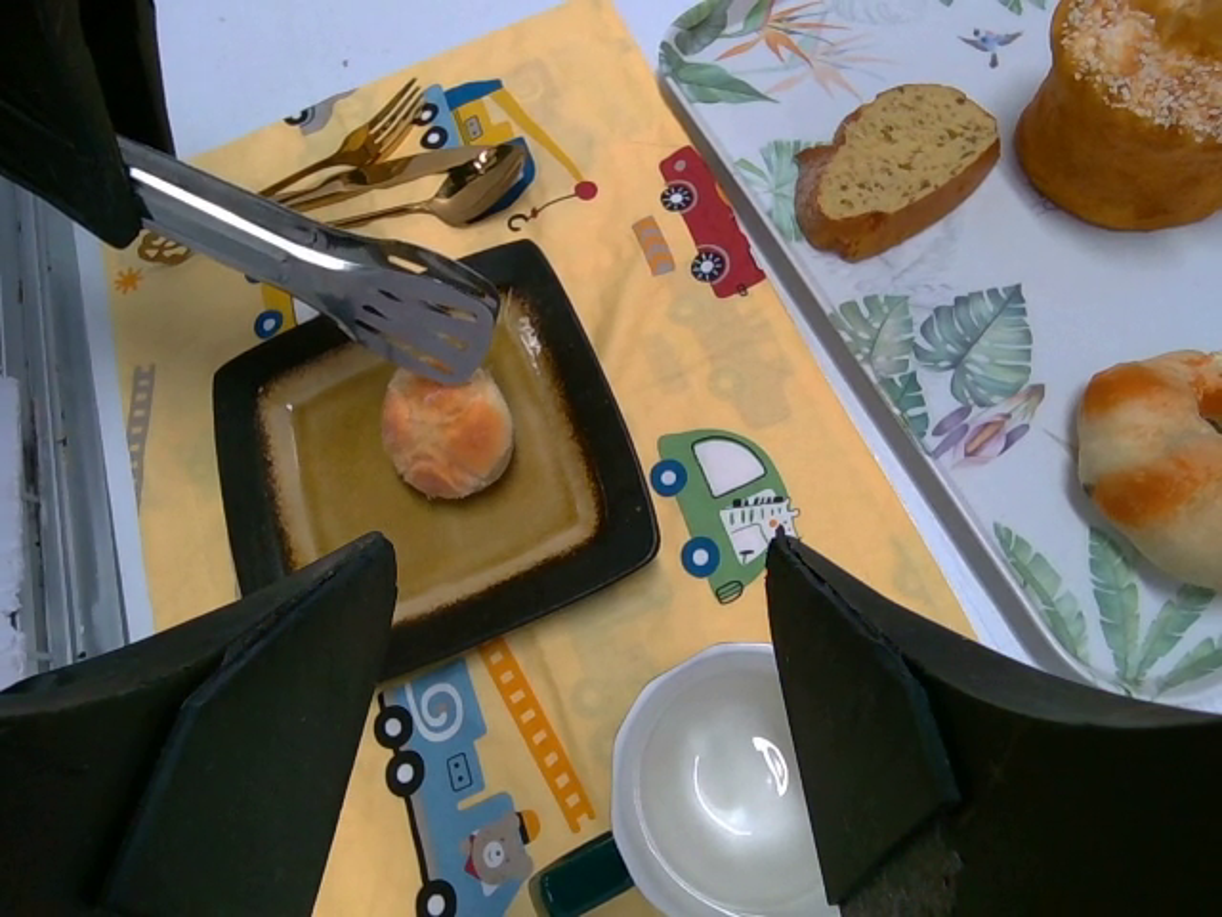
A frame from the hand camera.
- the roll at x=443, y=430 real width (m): 0.061
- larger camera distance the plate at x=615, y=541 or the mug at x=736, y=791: plate
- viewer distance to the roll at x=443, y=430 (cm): 34.8
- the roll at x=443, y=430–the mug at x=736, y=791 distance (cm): 20.3
